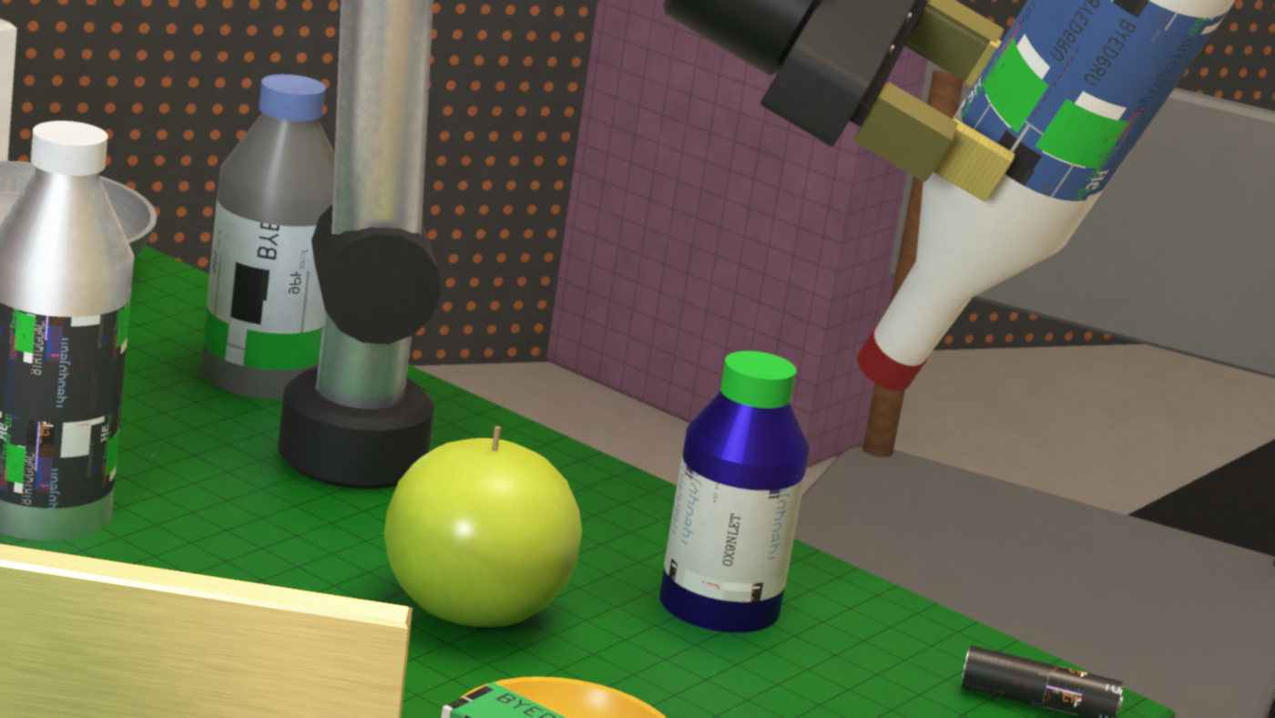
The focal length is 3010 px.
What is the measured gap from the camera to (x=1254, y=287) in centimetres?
256.0

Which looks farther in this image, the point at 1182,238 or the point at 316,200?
the point at 1182,238

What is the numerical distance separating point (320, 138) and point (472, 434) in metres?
0.158

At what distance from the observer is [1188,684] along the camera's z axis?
2.382 m

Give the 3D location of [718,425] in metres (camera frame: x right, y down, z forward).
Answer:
(0.034, 0.028, 1.255)

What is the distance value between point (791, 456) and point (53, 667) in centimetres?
51.0

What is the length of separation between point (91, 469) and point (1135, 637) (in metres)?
1.357

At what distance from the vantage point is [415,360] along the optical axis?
397.4 centimetres

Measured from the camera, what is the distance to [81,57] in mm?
3622

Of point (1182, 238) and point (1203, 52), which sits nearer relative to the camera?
point (1182, 238)

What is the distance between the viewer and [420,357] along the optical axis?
3.975 metres

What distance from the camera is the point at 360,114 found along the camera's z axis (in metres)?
1.303

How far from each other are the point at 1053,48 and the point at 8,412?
47.5 cm

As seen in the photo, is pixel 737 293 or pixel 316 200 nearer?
pixel 316 200

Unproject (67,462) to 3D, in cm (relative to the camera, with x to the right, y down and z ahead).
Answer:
(-23.8, 4.3, 125.4)

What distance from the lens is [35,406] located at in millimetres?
1242

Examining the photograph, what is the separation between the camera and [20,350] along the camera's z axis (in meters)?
1.234

